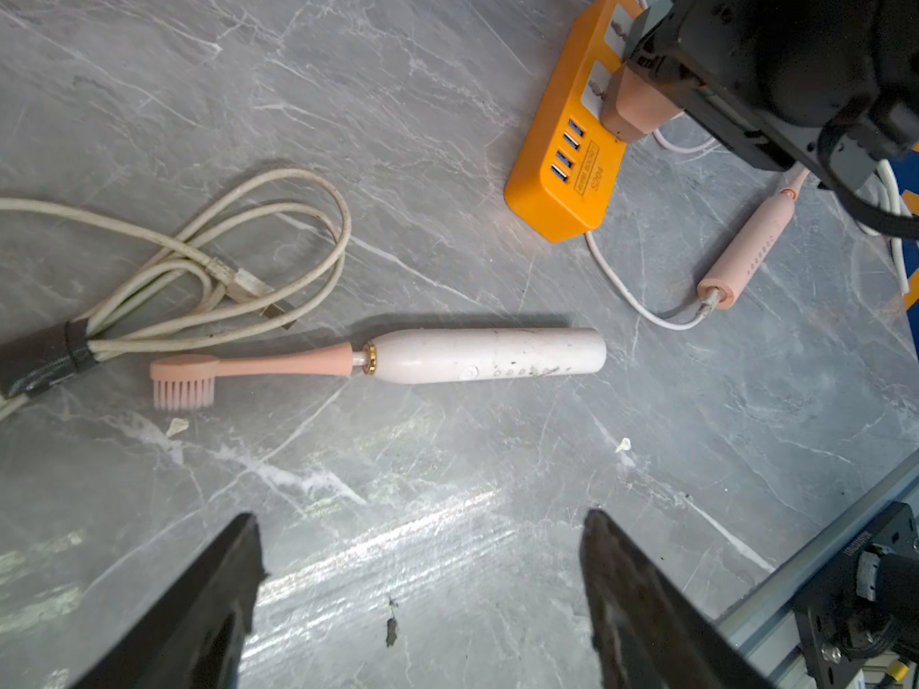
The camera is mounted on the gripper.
The white electric toothbrush at [483, 357] is located 122 mm from the end effector's fingertips.
